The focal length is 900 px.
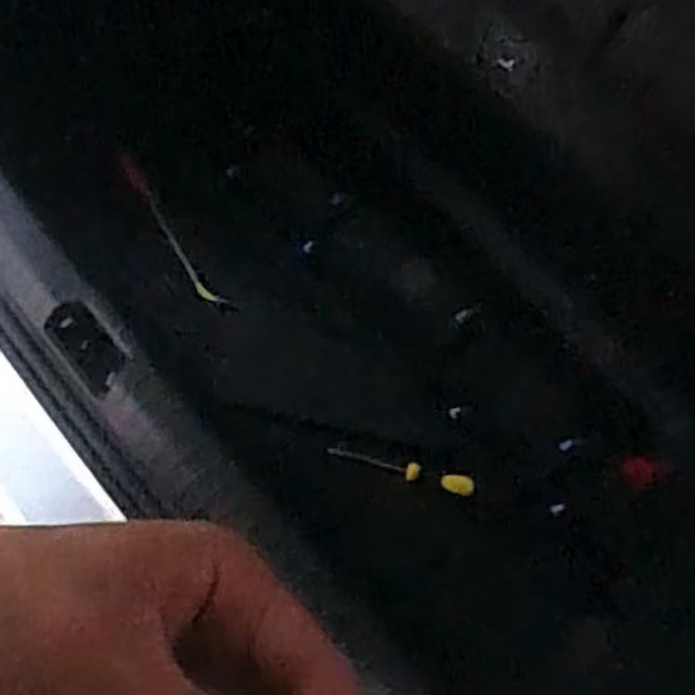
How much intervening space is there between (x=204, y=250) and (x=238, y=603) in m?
1.086

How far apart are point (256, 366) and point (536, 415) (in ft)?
1.293

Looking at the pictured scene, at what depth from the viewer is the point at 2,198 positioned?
0.911 m

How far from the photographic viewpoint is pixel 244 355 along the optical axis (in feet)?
4.351

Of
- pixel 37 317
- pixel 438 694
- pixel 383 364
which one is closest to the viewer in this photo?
pixel 37 317

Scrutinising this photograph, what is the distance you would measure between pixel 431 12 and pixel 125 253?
0.541 meters

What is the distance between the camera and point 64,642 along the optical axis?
0.692 feet

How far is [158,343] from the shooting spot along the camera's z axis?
4.343 feet

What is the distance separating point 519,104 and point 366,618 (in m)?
0.672

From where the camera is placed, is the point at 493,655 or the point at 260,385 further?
the point at 260,385

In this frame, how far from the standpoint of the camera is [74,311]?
0.876 m

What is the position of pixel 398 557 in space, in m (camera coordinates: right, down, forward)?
(0.061, 0.272, 1.201)

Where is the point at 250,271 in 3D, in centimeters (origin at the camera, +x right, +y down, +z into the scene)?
(-14.2, -11.1, 129.2)

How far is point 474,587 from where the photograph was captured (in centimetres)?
118.3

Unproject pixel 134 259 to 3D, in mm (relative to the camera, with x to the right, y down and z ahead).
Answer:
(-316, -132, 1299)

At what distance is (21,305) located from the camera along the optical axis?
888 millimetres

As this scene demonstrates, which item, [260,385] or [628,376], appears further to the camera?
[260,385]

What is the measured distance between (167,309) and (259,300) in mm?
138

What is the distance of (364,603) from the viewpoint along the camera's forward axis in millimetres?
1194

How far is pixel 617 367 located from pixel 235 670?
104.2 centimetres

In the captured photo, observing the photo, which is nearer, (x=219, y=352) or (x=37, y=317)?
(x=37, y=317)

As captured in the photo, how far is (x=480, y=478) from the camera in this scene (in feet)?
3.889

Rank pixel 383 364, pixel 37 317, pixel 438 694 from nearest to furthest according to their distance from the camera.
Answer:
pixel 37 317 < pixel 438 694 < pixel 383 364
